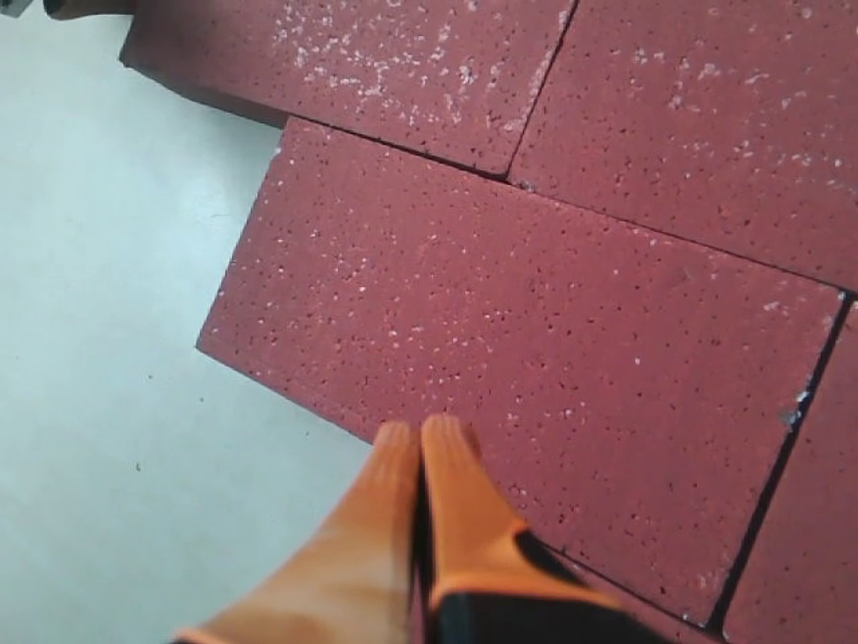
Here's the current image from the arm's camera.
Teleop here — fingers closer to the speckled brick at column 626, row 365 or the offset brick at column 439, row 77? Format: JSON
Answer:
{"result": "speckled brick"}
